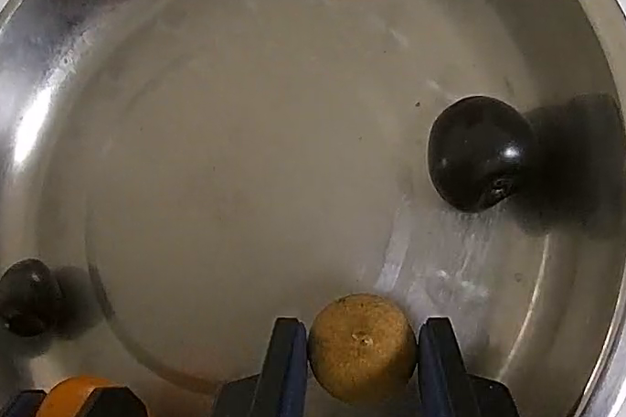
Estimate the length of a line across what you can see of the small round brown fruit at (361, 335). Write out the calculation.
True size ≈ 2.6 cm
Opposite edges: (358, 294), (367, 403)
Size in pixels = sqrt((367 - 358)^2 + (403 - 294)^2) = 109 px
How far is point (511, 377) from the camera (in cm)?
12.8
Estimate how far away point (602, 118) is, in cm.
11.8
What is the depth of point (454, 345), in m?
0.107
